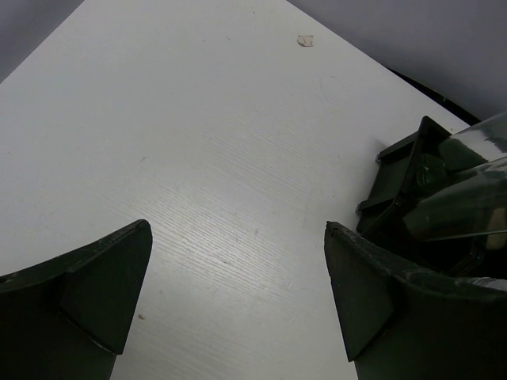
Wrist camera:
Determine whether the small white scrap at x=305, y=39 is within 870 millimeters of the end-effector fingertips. Yes
